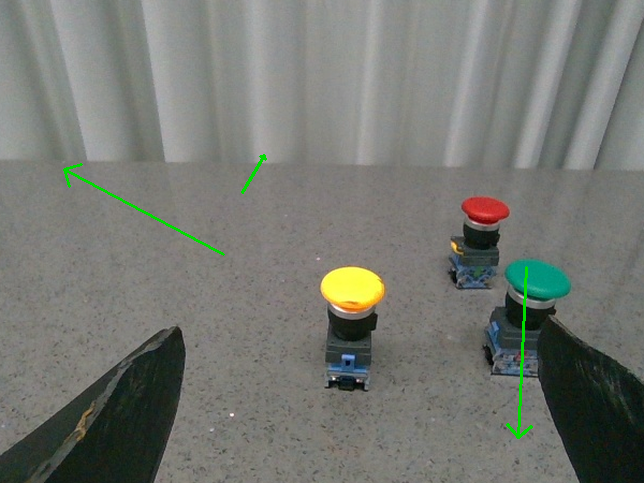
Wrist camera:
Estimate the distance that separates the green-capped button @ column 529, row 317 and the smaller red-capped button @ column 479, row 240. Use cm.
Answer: 10.8 centimetres.
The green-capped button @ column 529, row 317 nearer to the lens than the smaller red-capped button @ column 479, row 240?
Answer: Yes.
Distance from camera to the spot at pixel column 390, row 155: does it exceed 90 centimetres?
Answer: No.
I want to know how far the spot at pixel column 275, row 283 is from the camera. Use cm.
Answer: 38.8 centimetres.
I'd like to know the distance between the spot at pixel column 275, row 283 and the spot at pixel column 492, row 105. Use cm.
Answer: 46.9 centimetres.
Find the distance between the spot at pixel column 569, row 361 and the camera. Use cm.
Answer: 8.8 centimetres.
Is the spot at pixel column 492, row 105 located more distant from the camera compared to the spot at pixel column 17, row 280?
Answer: Yes.
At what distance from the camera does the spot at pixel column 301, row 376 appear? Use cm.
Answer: 29.1 centimetres.
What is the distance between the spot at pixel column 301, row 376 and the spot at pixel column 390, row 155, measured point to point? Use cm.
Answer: 47.1 centimetres.
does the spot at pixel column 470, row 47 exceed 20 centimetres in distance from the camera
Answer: Yes.
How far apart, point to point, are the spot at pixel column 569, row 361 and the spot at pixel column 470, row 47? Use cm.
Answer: 61.6 centimetres.
